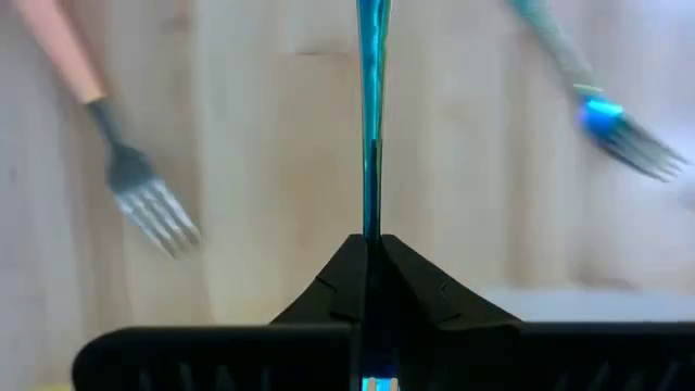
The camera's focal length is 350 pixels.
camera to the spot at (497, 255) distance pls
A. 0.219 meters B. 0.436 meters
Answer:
A
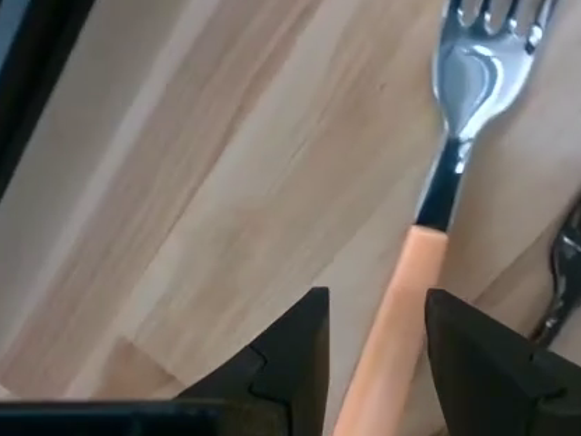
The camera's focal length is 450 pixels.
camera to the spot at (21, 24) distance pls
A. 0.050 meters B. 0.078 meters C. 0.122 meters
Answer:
C
